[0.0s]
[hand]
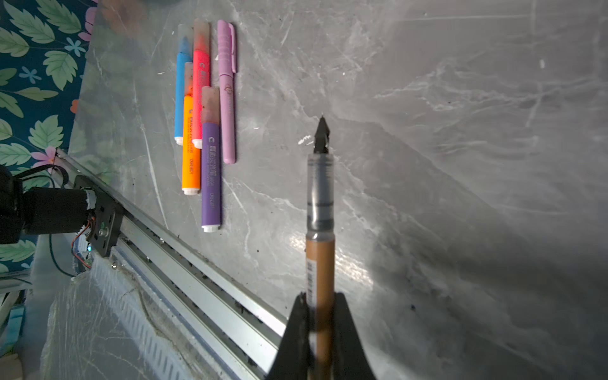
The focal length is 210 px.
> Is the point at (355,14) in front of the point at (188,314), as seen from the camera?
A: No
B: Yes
B: Yes
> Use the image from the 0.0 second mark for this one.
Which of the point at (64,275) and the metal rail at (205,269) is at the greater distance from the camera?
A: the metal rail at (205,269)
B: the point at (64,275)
B: the point at (64,275)
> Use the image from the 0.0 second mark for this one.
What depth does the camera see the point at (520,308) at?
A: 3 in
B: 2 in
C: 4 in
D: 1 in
C: 4 in
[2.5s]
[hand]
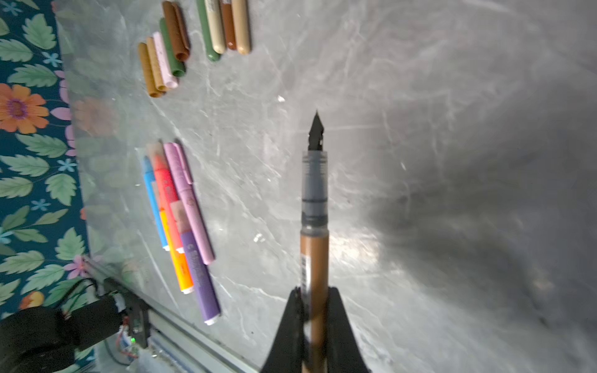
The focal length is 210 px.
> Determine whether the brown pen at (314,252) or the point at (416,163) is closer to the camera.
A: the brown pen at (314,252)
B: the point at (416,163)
A: the brown pen at (314,252)
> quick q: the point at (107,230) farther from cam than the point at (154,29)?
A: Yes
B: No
A: Yes
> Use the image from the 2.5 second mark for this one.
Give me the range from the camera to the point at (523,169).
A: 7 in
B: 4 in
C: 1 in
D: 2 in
B: 4 in
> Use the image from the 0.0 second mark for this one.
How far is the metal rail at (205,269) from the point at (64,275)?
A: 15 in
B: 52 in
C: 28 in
A: 15 in
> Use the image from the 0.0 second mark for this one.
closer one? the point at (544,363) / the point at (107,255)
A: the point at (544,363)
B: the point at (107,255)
A: the point at (544,363)
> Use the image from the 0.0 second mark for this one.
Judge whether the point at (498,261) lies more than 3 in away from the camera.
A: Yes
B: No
A: Yes
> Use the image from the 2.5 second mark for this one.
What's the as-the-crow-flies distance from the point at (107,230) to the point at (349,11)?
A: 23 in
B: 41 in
A: 23 in
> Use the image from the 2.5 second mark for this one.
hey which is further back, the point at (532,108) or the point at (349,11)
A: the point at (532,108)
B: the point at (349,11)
B: the point at (349,11)
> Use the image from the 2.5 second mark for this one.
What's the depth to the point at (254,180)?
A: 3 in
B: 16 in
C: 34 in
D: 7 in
D: 7 in
